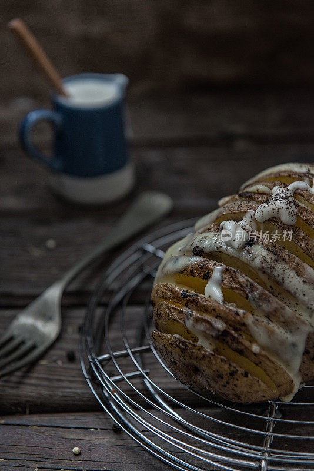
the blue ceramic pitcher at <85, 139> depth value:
20 in
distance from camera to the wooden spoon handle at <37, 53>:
19 in
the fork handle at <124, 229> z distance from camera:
19 in
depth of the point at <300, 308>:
14 in
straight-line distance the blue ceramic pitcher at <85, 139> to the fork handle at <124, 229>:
3 in
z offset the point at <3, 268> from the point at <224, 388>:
5 in
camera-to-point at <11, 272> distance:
19 in
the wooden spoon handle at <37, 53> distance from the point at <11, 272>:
5 in
